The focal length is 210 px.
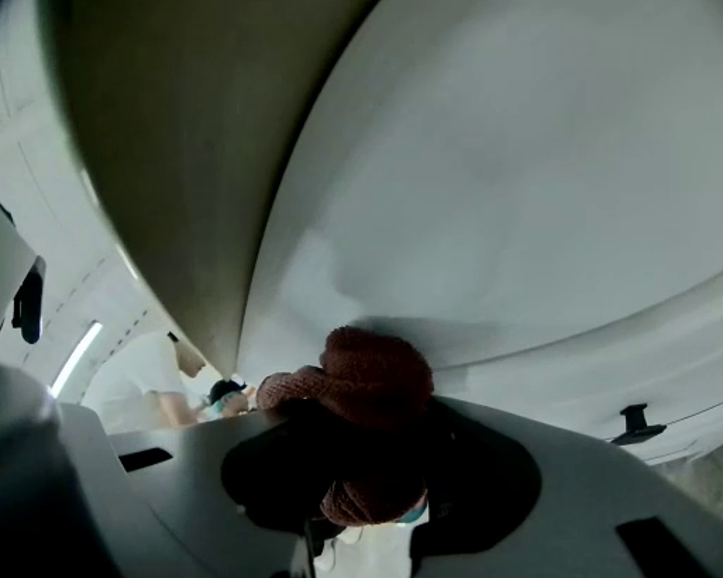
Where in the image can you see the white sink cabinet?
(513, 161)

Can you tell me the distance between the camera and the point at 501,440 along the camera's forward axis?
2.23 inches

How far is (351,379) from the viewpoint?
8.7 centimetres

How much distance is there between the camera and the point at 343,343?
0.097 m

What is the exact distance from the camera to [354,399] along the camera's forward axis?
0.084 metres

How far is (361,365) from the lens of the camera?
9.0 centimetres

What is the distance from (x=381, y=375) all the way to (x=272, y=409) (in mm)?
49

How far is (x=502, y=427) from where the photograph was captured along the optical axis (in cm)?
6.4

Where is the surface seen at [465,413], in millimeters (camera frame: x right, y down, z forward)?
(44, 54, 78)

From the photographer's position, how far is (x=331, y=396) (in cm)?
8.4

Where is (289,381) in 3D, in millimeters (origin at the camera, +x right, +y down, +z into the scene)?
(-33, 42, 91)

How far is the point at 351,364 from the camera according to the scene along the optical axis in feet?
0.297
